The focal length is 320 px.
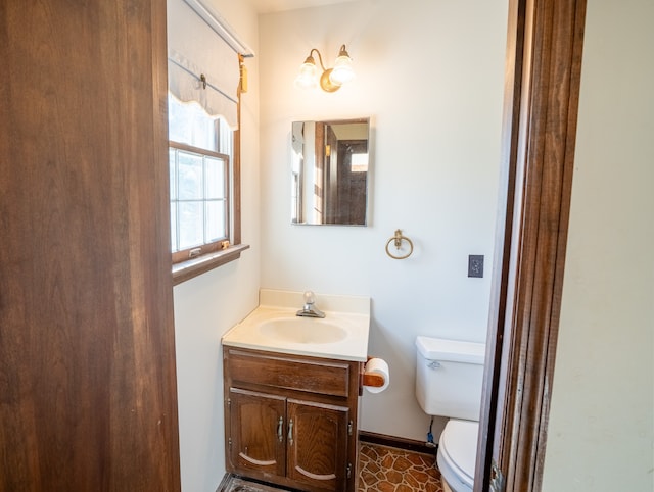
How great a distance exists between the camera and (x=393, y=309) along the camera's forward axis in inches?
75.2

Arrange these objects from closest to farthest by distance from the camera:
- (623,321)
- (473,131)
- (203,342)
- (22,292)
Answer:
1. (22,292)
2. (623,321)
3. (203,342)
4. (473,131)

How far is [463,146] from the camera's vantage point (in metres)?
1.73

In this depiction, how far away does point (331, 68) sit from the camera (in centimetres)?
181

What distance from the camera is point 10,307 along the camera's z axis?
41 centimetres

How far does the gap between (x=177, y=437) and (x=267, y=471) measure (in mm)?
1134

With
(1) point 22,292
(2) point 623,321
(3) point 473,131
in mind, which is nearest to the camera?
(1) point 22,292

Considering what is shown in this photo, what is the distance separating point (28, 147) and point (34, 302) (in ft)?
0.68

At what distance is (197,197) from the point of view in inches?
56.3

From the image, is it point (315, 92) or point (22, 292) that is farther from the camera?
point (315, 92)

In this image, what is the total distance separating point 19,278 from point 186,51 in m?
1.09

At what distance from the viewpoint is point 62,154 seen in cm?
46

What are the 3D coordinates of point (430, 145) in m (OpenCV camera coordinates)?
(0.58, -0.56, 1.76)

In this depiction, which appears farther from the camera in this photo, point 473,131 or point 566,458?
point 473,131

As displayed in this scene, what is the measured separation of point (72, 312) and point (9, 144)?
9.6 inches

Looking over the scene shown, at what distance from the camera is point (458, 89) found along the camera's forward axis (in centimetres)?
170

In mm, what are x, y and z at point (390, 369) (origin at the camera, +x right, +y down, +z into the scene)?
(393, 758, 1951)

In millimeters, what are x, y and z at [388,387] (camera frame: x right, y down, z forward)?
(382, 875, 1959)

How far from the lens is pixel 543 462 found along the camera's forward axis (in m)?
0.58

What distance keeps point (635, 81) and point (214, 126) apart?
4.90ft

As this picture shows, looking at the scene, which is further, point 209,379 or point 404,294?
point 404,294

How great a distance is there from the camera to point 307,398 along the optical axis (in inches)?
61.0

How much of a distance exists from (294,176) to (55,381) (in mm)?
1611
